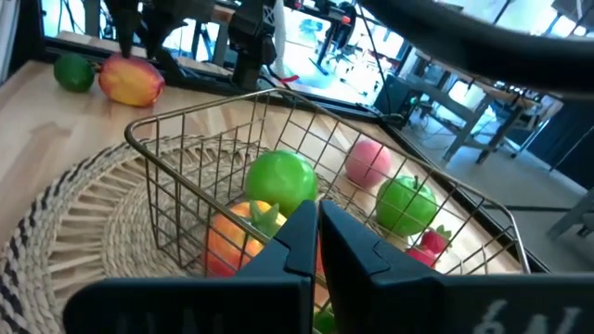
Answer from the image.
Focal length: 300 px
- How far from pixel (477,94) is pixel (260,225)? (in mm) Answer in JSON.
- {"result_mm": 3968}
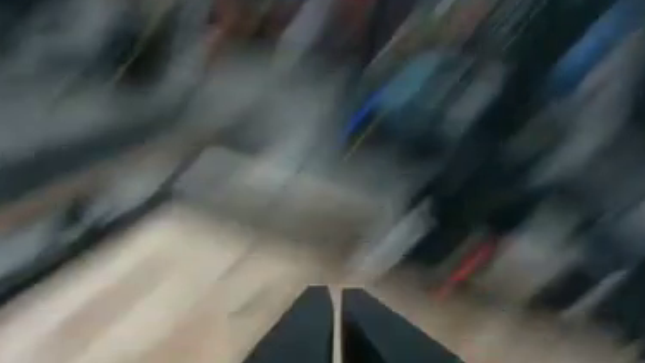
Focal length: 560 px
- How far from pixel (97,360) is pixel (241,229)? (in mm) Answer in JSON.
- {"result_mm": 276}
